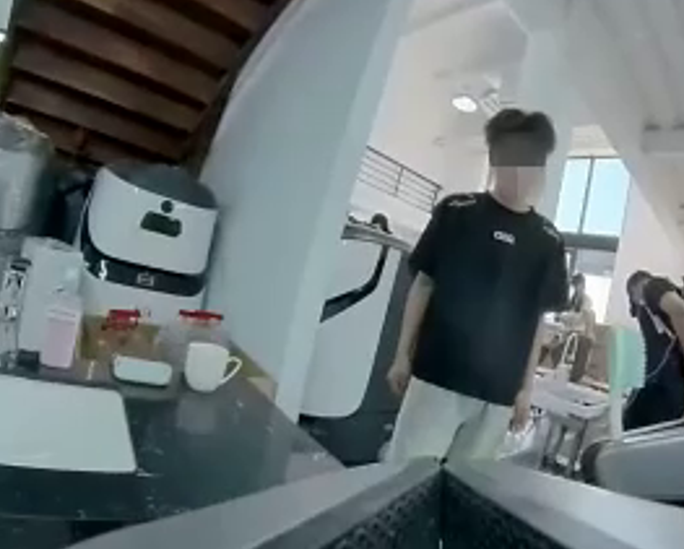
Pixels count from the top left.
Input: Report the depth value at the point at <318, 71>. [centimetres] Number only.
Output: 152.2
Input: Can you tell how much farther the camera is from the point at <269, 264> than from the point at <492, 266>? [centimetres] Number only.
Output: 29.1
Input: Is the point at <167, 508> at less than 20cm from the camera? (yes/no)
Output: no
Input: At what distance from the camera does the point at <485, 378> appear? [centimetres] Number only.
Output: 111.2
